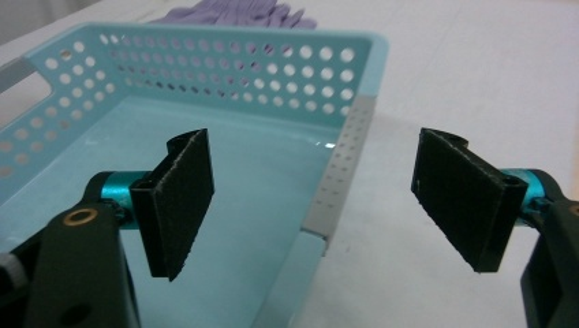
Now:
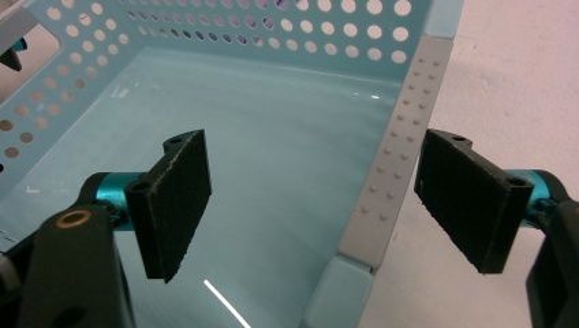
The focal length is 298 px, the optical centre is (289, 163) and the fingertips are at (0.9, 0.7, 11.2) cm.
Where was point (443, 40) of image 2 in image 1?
[369, 97]
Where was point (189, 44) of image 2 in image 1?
[171, 95]
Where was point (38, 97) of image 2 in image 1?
[24, 135]
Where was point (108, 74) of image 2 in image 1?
[92, 117]
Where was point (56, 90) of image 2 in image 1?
[42, 130]
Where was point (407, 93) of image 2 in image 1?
[346, 130]
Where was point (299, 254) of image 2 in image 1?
[269, 265]
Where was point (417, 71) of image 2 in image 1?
[353, 116]
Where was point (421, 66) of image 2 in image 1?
[355, 113]
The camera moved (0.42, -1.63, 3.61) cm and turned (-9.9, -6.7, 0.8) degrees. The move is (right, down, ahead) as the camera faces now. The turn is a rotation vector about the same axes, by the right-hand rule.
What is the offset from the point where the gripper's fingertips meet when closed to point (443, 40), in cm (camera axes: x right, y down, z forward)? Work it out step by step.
Match in image 1: (369, 97)
Lens distortion: small
Corrected for the turn = (369, 97) rotated by (9.9, 6.7, -0.8) degrees = (412, 35)
Parallax in x = 412 - 443 = -31 px
Pixels from centre = 412 - 289 = 123 px
Depth = (focal length × move right - pixels from centre × move ahead) / parallax = (298 × 0.42 - 123 × 3.61) / (-31) = (125.16 - 444.03) / (-31) = -318.87 / (-31) = 10.3 cm
Right of the camera = (x - centre x) × depth / focal length = (443 - 289) × 10.3 / 298 = 5.3 cm
Down from the camera = (y - centre y) × depth / focal length = (40 - 163) × 10.3 / 298 = -4.3 cm
From the fingertips = (right, down, depth) - fingertips = (5.3, -4.3, 10.3) - (0.9, 0.7, 11.2) = (4.4, -5.0, -0.9) cm
Between the fingers? no
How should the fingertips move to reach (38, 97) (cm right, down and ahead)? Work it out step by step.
Match in image 1: (24, 135)
Lens distortion: small
Corrected for the turn = (24, 135) rotated by (9.9, 6.7, -0.8) degrees = (74, 90)
Parallax in x = 74 - 38 = 36 px
Pixels from centre = 74 - 289 = -215 px
Depth = (focal length × move right - pixels from centre × move ahead) / parallax = (298 × 0.42 - (-215) × 3.61) / 36 = (125.16 - (-776.15)) / 36 = 901.31 / 36 = 25.0 cm
Right of the camera ≈ -21.2 cm
Down from the camera ≈ -5.6 cm
From the fingertips = (right, down, depth) - fingertips = (-21.2, -5.6, 25.0) - (0.9, 0.7, 11.2) = (-22.1, -6.3, 13.8) cm
Between the fingers? no
